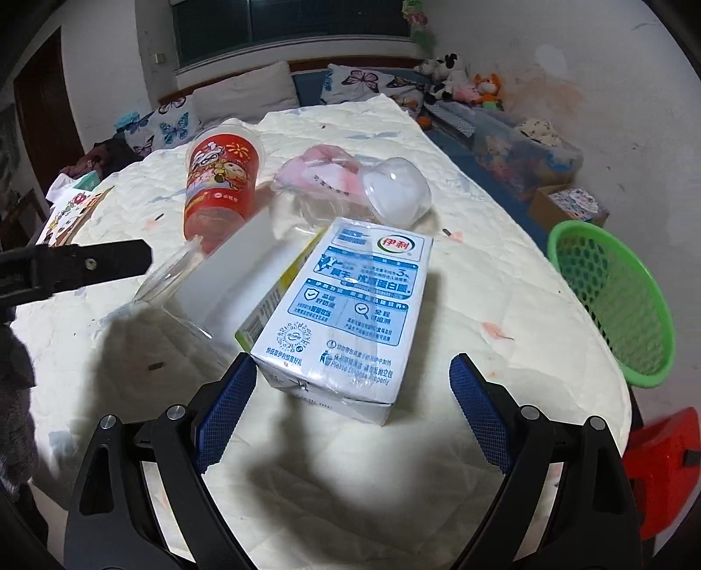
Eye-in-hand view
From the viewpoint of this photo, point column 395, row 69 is 53 inches away.
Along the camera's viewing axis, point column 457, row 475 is 4 inches out.
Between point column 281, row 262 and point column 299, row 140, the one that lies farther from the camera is point column 299, row 140.
